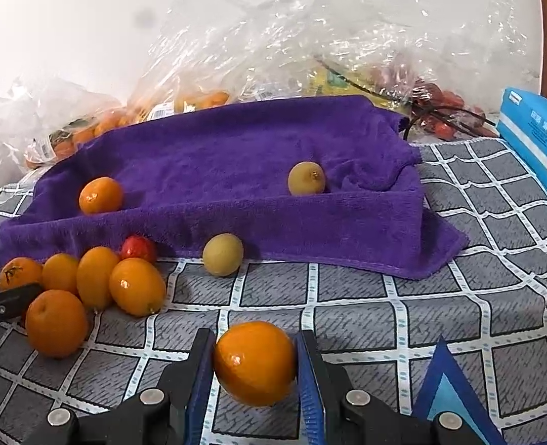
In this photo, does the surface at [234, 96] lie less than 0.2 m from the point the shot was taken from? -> no
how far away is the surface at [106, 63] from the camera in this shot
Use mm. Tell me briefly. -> Measured from the camera, the surface at [106, 63] is 449 mm away.
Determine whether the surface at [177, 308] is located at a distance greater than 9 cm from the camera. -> yes
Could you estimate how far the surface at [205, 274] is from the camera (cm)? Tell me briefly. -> Relative to the camera, the surface at [205, 274] sits at a depth of 18.5 cm.
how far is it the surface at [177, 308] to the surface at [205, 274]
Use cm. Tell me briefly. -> Measured point to point, the surface at [177, 308] and the surface at [205, 274] are 2.8 cm apart.
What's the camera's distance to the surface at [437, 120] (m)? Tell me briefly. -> The distance between the lens and the surface at [437, 120] is 0.304 m.
